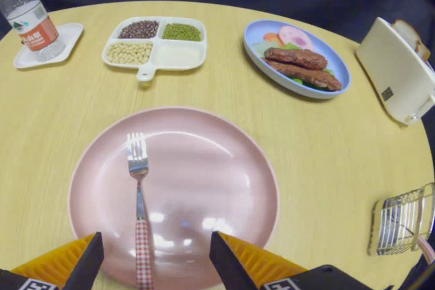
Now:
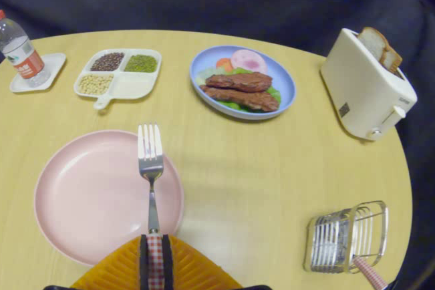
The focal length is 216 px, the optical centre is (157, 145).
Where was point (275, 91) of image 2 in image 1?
[330, 71]
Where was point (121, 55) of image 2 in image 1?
[154, 23]
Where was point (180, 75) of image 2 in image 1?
[230, 47]
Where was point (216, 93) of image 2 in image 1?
[280, 68]
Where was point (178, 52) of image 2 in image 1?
[217, 24]
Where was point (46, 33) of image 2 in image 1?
[54, 7]
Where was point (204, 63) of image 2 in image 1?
[254, 36]
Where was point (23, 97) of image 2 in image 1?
[32, 73]
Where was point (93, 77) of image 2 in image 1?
[126, 46]
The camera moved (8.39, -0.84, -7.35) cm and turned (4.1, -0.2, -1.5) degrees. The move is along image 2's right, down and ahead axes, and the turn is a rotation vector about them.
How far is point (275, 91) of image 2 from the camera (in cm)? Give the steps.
Same point in image 1: (330, 71)
Lens distortion: too large to triangulate
Depth: about 35.1 cm
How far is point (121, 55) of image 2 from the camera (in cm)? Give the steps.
Same point in image 1: (154, 23)
Lens distortion: too large to triangulate
Depth: about 42.9 cm
